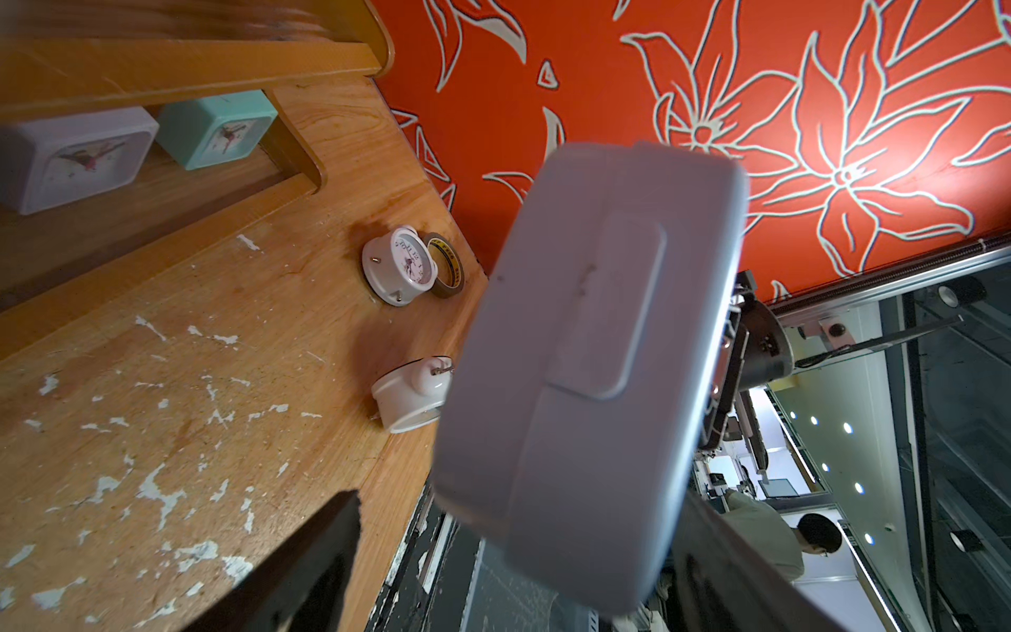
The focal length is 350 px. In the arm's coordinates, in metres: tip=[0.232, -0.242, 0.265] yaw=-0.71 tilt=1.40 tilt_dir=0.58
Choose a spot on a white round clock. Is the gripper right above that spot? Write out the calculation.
White round clock: pixel (398, 264)
Spot straight below the gripper: (118, 593)
Offset right in the image ≈ 0.068 m
Offset up in the image ≈ 0.296 m
Image right, in the arm's axes = (cos(yaw), sin(yaw)) = (cos(-0.71), sin(-0.71)) = (0.758, -0.652)
Image up, in the arm's axes = (-sin(yaw), cos(yaw)) = (0.652, 0.758)
Move = offset right × image right + offset up × image up = 0.068 × (0.758, -0.652) + 0.296 × (0.652, 0.758) = (0.245, 0.180) m
Goal = tip + move = (0.232, -0.242) + (0.245, 0.180) = (0.477, -0.062) m
Length of the move = √(0.245² + 0.180²) = 0.304 m
Lined up (within 0.02 m)? 0.304 ≥ 0.02, so no
